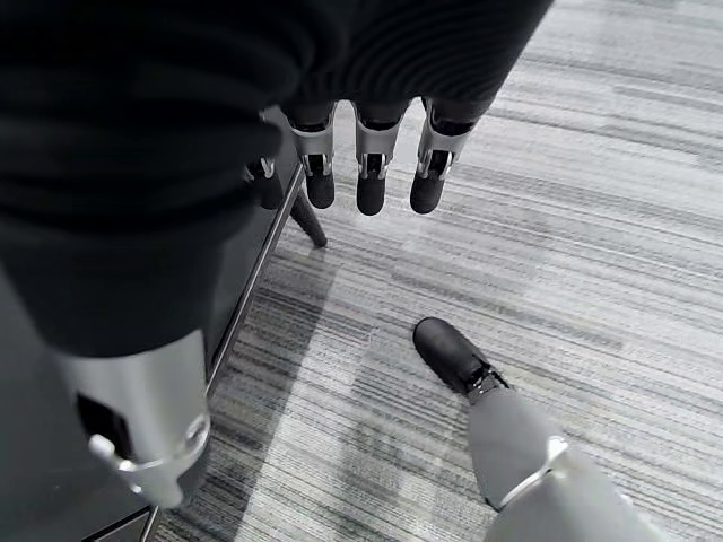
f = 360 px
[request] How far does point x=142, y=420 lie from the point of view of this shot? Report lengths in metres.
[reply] About 0.070 metres.
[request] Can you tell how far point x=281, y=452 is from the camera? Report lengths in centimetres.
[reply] Depth: 54.0 centimetres.
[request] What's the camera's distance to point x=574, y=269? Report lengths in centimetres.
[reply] It's about 54.3 centimetres away.
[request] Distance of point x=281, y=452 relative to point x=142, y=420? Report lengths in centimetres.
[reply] Roughly 52.3 centimetres in a straight line.
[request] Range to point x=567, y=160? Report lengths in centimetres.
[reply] Estimated at 58.5 centimetres.
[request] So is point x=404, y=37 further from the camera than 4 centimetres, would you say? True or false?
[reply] True.
